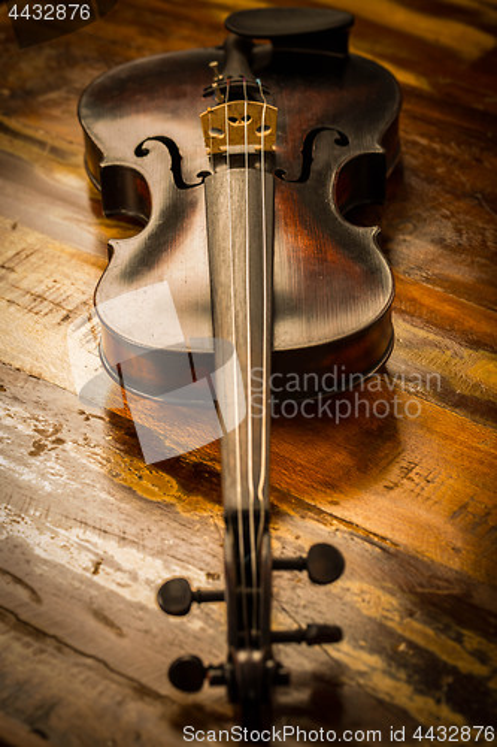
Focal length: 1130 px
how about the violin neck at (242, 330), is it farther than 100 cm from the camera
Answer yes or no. No
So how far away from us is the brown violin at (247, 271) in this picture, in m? 0.613 m
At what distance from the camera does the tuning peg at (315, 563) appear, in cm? 51.4 cm
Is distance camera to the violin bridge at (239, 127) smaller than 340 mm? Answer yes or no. No
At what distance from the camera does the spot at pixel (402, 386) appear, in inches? 27.4 in
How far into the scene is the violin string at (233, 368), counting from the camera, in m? 0.577 m
